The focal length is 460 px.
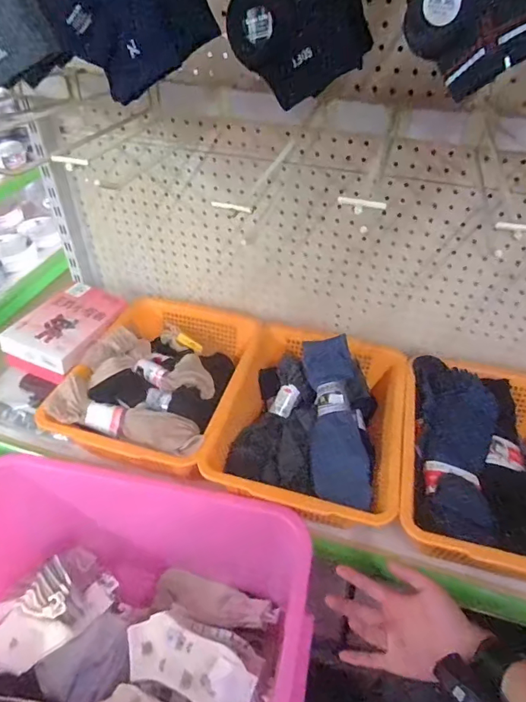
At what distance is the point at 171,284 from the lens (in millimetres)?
1019

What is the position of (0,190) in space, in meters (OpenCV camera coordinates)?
(-1.164, -0.709, 2.039)

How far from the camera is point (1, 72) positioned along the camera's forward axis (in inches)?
16.92

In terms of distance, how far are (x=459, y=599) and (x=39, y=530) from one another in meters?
0.70

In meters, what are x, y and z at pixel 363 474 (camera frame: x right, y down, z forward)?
(0.154, 0.189, 0.706)

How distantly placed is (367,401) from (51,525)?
24.48 inches

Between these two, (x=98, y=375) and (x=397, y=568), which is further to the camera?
(x=98, y=375)

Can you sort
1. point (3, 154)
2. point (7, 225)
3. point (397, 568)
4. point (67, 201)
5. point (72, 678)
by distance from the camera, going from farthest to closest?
1. point (7, 225)
2. point (3, 154)
3. point (67, 201)
4. point (72, 678)
5. point (397, 568)

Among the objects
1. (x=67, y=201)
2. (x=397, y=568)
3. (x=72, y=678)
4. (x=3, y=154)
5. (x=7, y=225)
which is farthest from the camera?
(x=7, y=225)

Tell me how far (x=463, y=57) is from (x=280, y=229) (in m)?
0.55

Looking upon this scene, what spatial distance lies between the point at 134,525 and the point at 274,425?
342 mm

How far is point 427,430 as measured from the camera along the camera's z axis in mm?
757

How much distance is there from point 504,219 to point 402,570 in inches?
21.81

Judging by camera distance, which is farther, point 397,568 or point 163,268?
point 163,268

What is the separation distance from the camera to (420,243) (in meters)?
0.79

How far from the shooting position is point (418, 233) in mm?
776

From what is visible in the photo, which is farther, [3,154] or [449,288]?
[3,154]

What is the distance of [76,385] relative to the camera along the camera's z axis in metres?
0.75

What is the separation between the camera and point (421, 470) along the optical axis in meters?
0.72

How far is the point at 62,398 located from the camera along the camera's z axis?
73.7cm

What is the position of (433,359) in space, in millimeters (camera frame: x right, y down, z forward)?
(310, 16, 835)

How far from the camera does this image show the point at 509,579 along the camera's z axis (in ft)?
2.18

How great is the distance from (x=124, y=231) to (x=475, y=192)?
0.66m
